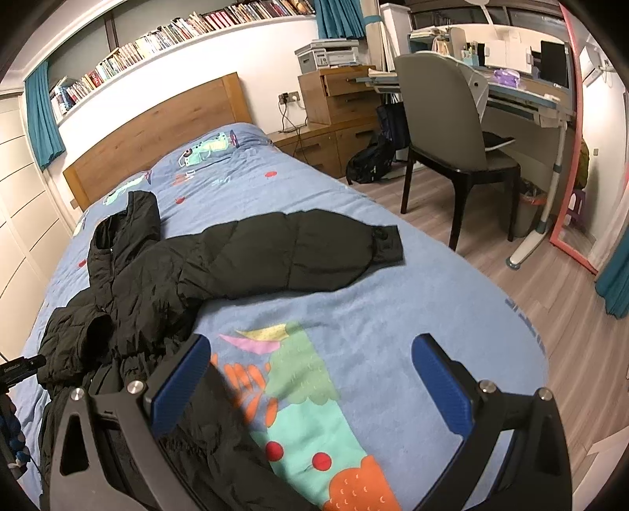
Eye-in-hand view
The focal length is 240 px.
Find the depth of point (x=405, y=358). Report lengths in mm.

242 mm

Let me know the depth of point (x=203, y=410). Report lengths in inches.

7.7 in

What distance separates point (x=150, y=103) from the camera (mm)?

1174 mm

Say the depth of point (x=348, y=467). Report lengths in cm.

17.6 cm

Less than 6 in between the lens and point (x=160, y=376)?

yep

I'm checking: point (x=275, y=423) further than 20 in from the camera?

nope

